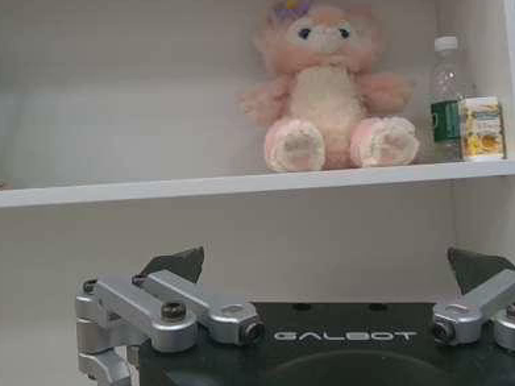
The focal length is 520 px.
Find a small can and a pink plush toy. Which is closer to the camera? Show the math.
Small can: pixel (482, 128), depth ≈ 63.7 cm
Pink plush toy: pixel (322, 49), depth ≈ 71.9 cm
Depths: 63.7 < 71.9
Closer: small can
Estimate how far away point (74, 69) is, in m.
0.818
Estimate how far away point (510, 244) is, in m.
0.637
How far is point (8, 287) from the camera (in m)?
0.783
